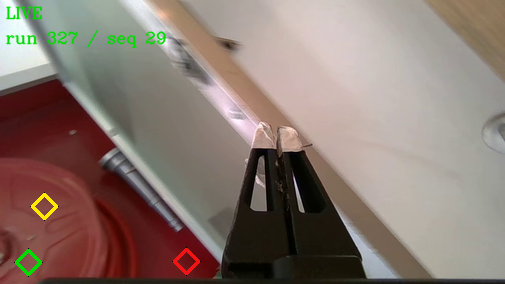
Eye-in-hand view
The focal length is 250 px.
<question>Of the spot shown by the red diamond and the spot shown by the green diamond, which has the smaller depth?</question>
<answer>The spot shown by the green diamond</answer>
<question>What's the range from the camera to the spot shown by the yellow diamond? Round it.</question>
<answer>45cm</answer>
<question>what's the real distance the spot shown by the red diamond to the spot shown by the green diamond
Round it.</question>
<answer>29cm</answer>
